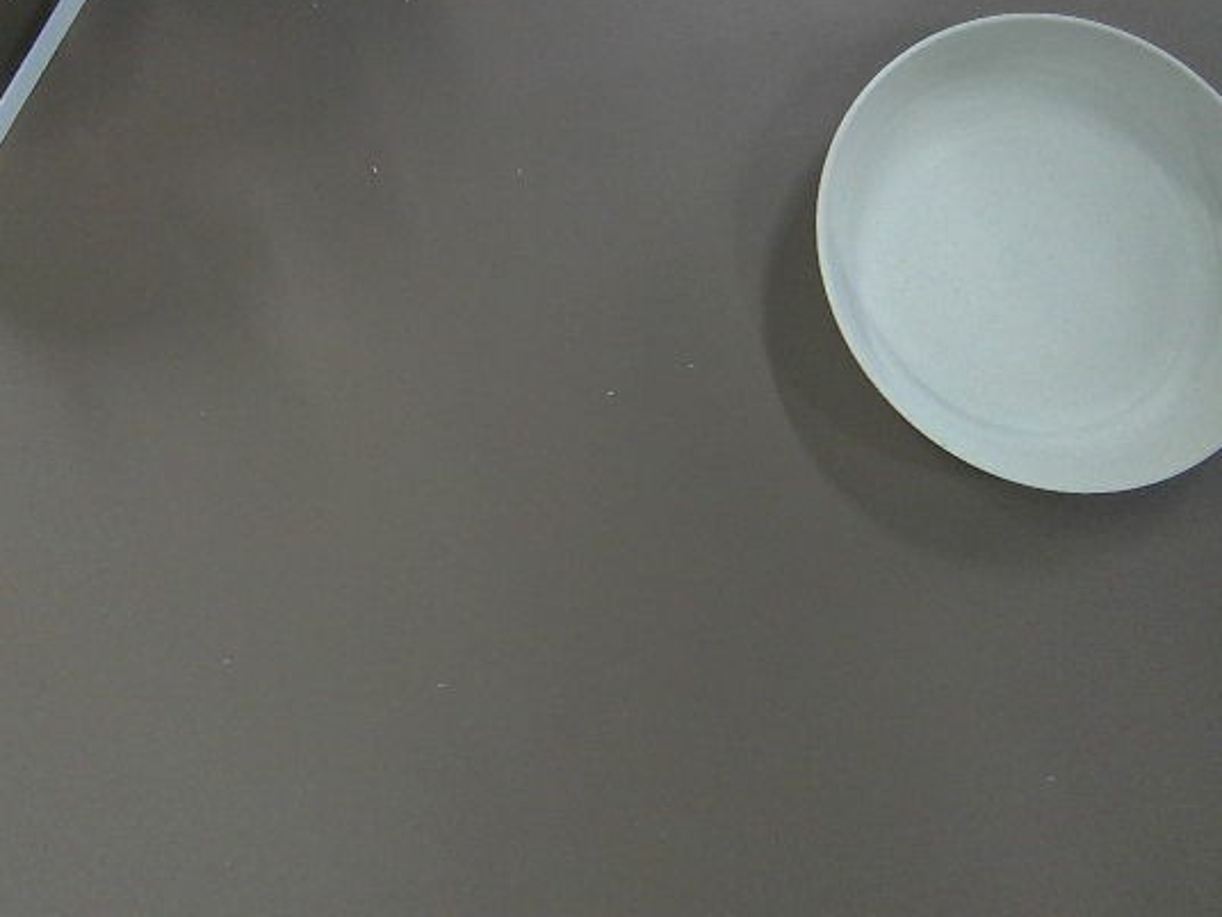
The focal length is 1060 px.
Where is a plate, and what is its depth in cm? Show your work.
Location: (1022, 192)
Edge pixels: (1019, 17), (1019, 482)
Size in the image = 482 - 17 = 465 px
Physical size ≈ 19.7 cm
Depth = focal length * physical size / size in the image = 1060 * 19.7 / 465 = 44.9 cm
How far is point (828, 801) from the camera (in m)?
0.409
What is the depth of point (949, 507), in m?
0.432
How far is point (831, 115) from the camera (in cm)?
45.9
